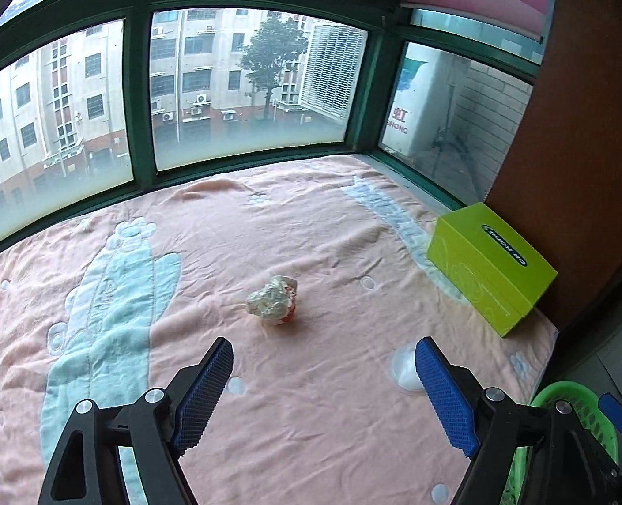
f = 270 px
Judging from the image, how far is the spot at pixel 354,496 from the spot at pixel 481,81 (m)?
about 1.342 metres

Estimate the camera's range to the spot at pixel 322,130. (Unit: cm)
about 74.8 centimetres

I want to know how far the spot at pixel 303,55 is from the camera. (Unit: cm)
about 54.6 centimetres

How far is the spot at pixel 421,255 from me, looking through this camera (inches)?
about 18.1 inches

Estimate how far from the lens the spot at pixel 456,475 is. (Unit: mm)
about 187 millimetres

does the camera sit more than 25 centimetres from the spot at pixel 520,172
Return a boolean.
true

